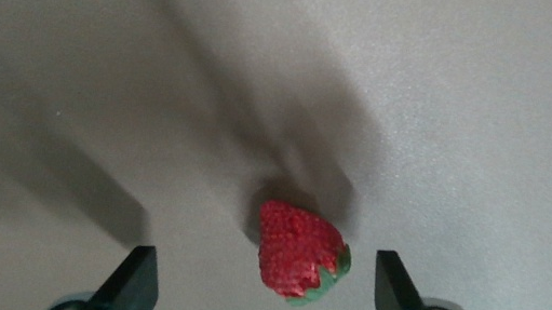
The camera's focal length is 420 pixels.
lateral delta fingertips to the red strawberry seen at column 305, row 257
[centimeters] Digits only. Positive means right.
1.4
